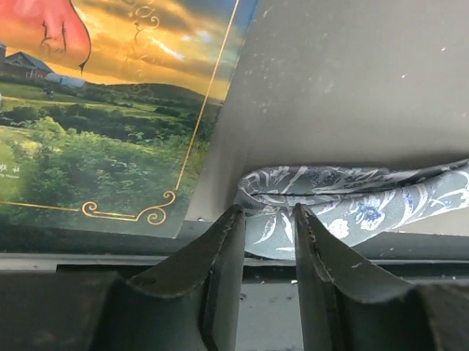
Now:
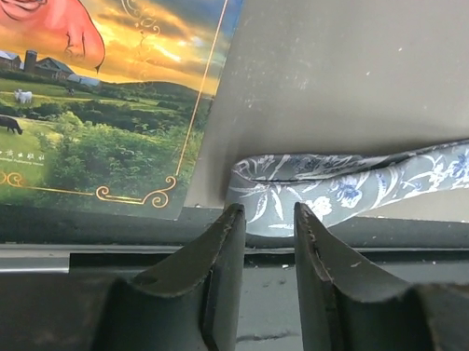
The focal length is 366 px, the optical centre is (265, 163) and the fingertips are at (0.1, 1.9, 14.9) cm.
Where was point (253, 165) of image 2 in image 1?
[265, 178]
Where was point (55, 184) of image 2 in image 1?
[33, 199]
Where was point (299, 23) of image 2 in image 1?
[329, 16]
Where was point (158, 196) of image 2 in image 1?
[155, 213]
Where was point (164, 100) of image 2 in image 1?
[163, 105]
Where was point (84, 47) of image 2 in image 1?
[65, 40]
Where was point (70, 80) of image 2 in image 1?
[48, 80]
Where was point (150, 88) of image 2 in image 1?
[146, 91]
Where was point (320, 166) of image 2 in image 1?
[341, 180]
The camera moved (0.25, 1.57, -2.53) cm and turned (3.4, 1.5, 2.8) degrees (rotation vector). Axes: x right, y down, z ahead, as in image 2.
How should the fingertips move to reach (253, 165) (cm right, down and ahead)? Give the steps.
Match in image 1: (265, 178)
Lens distortion: small
Without the rotation = (265, 178) rotated by (-3.4, -1.5, -2.8) degrees = (257, 200)
Disparity in y = 200 - 165 = 35 px
Pixels from centre = 200 - 163 = 37 px
Depth = (focal length * move down - pixels from centre * move ahead) / disparity = (366 * 1.57 - 37 * (-2.53)) / 35 = (574.62 - (-93.61)) / 35 = 668.23 / 35 = 19.1 cm
Right of the camera = (x - centre x) * depth / focal length = (253 - 265) * 19.1 / 366 = -0.6 cm
Down from the camera = (y - centre y) * depth / focal length = (165 - 163) * 19.1 / 366 = 0.1 cm
From the fingertips = (right, down, depth) - fingertips = (-0.6, 0.1, 19.1) - (0.1, 1.9, 14.9) = (-0.7, -1.8, 4.2) cm
If I closed now, would that point be between the fingertips? no
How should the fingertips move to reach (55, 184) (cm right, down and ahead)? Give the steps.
Match in image 1: (33, 199)
Lens distortion: small
Without the rotation = (33, 199) rotated by (-3.4, -1.5, -2.8) degrees = (20, 234)
Disparity in y = 234 - 184 = 50 px
Pixels from centre = 234 - 163 = 71 px
Depth = (focal length * move down - pixels from centre * move ahead) / disparity = (366 * 1.57 - 71 * (-2.53)) / 50 = (574.62 - (-179.63)) / 50 = 754.25 / 50 = 15.1 cm
Right of the camera = (x - centre x) * depth / focal length = (55 - 265) * 15.1 / 366 = -8.7 cm
Down from the camera = (y - centre y) * depth / focal length = (184 - 163) * 15.1 / 366 = 0.9 cm
From the fingertips = (right, down, depth) - fingertips = (-8.7, 0.9, 15.1) - (0.1, 1.9, 14.9) = (-8.8, -1.0, 0.2) cm
If I closed now, would that point be between the fingertips? no
